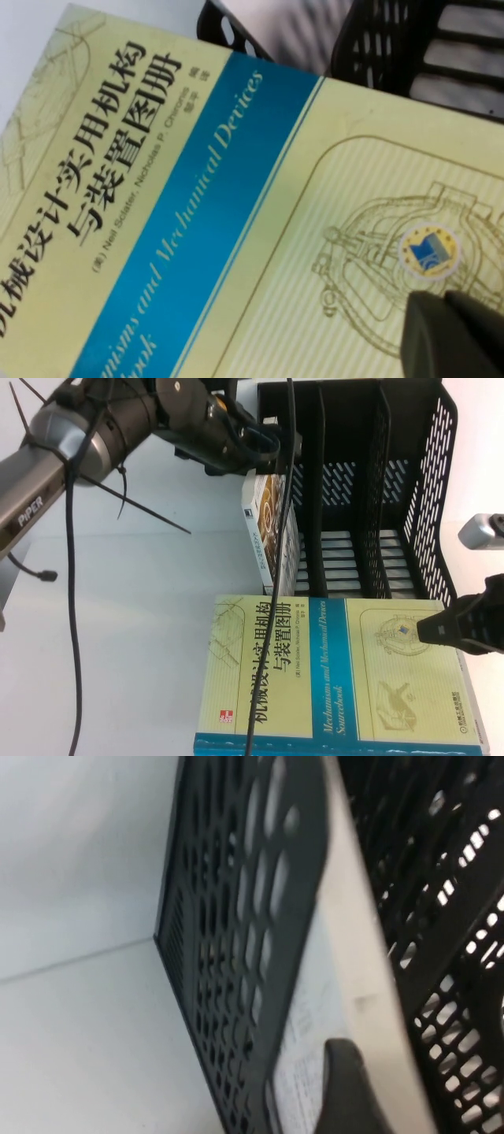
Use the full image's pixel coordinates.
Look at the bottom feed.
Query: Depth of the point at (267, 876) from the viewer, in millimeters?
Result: 150
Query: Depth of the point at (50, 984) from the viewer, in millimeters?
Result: 373
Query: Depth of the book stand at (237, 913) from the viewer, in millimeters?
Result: 191
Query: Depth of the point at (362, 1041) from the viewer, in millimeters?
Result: 118
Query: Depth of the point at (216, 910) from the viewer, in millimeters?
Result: 217
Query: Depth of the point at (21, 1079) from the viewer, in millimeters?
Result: 342
